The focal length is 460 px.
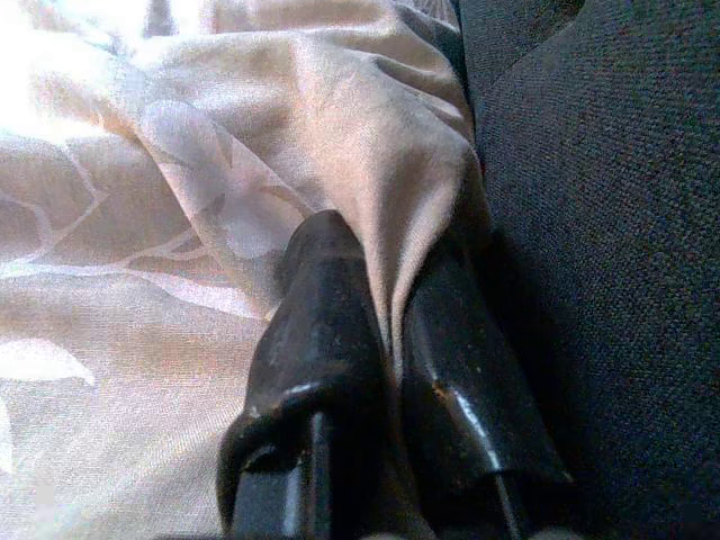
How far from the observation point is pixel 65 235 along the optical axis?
0.322 ft

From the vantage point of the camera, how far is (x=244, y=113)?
4.31 inches

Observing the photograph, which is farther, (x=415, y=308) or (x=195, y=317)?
(x=195, y=317)

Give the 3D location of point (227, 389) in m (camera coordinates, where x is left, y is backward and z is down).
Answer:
(0.024, -0.083, 0.023)

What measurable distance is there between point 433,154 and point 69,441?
85 mm

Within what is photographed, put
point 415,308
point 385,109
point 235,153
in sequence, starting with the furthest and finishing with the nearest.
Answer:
point 235,153 → point 385,109 → point 415,308

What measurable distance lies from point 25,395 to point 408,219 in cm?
8.0

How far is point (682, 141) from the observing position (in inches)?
3.26

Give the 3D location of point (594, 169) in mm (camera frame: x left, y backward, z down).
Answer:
(-52, -98, -21)

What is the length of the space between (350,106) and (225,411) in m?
0.062

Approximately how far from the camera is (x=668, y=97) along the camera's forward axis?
0.284 feet

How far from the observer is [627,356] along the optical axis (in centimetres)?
8.7

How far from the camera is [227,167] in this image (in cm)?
10.2

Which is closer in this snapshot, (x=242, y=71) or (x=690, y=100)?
(x=690, y=100)

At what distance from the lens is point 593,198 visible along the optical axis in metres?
0.097

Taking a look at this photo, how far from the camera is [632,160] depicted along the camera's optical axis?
91 millimetres

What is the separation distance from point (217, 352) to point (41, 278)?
4.3 cm

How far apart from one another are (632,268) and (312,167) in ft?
0.232

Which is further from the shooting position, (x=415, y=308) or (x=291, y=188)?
(x=291, y=188)

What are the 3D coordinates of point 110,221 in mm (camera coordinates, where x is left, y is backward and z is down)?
(55, -99, -10)

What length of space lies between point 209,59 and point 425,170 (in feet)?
0.253

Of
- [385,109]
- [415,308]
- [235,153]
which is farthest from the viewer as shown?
[235,153]

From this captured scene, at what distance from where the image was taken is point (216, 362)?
0.282 ft
